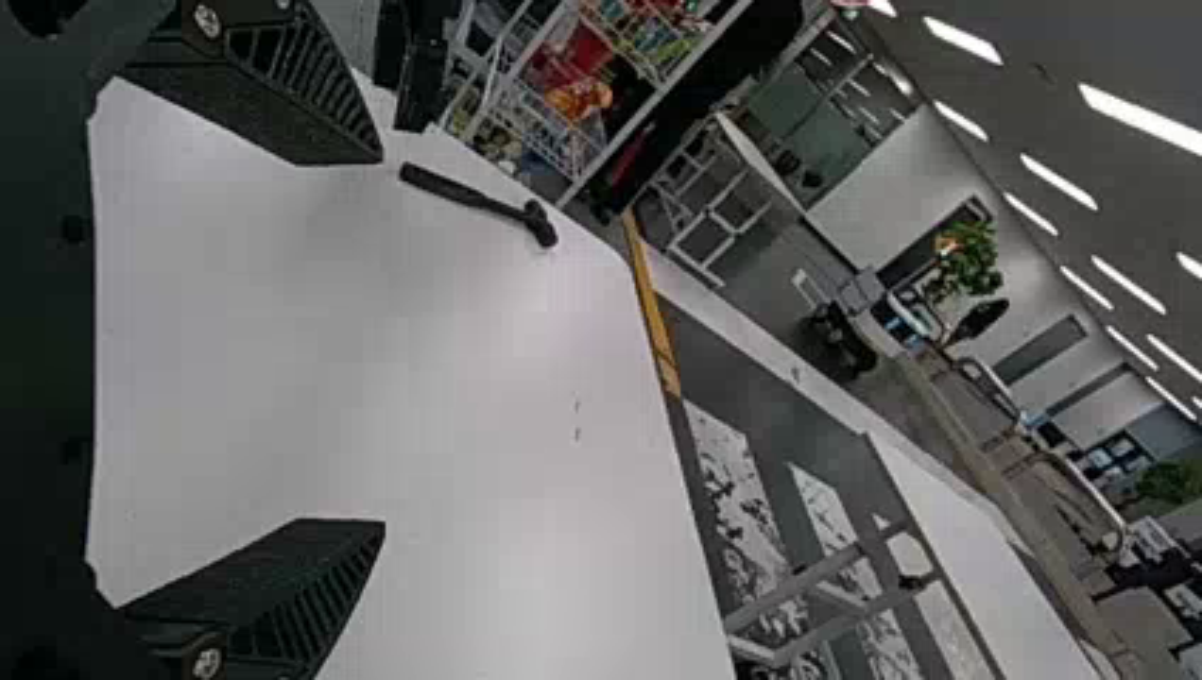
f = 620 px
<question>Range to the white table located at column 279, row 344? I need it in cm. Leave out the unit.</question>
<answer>39.1</answer>
